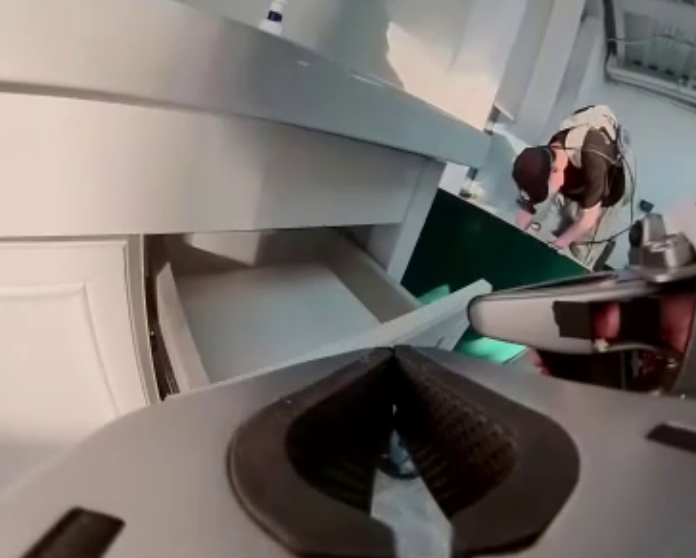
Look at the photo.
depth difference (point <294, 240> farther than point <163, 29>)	0.31 m
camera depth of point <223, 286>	0.34 m
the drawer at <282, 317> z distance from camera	0.33 m
